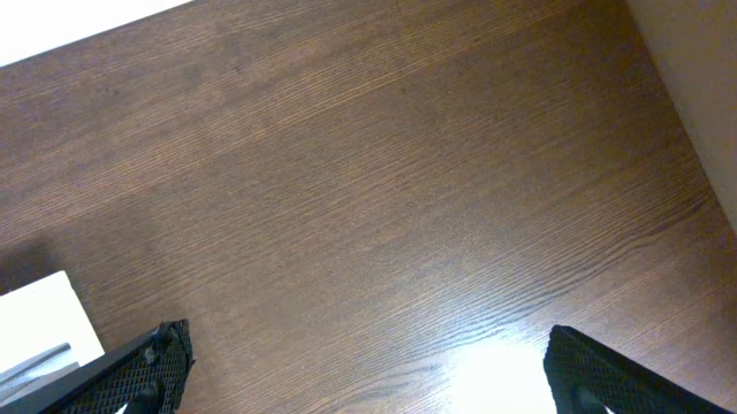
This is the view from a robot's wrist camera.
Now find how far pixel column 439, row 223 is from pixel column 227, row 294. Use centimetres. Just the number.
21.3
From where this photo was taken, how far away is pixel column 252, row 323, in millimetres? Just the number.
344
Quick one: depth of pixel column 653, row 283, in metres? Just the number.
0.391
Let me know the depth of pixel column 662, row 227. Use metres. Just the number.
0.398
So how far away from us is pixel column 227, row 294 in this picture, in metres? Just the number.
0.344
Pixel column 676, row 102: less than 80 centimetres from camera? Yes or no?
Yes.
